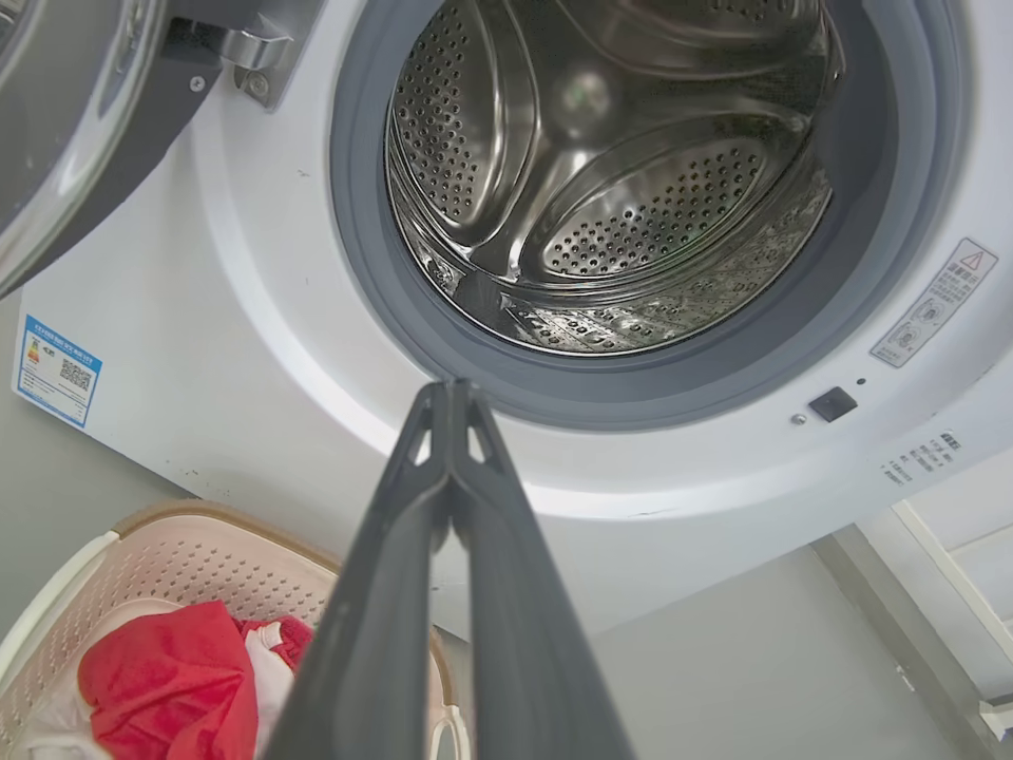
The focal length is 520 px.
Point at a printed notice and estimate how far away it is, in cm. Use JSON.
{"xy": [972, 262], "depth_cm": 28.8}
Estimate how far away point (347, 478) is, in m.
0.463
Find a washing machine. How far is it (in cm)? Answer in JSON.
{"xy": [742, 223], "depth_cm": 68.5}
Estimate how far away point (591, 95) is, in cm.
61.3
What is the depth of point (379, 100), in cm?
29.7
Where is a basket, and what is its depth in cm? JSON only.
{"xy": [184, 555], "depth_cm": 42.7}
